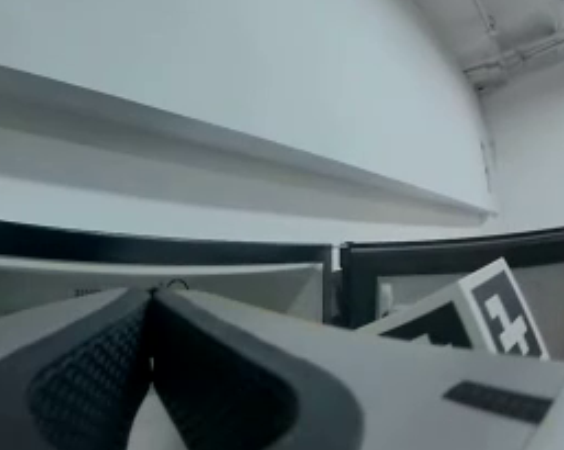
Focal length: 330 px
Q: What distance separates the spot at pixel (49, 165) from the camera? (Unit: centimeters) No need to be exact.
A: 51 cm
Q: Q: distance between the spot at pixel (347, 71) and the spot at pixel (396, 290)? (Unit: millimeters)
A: 1008 mm
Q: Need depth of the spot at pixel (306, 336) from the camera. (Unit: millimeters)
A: 92 mm
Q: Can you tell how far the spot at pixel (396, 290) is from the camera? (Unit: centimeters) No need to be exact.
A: 39 cm
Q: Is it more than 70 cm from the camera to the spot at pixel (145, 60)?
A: Nope
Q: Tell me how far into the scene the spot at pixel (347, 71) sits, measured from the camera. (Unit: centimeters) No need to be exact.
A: 118 cm
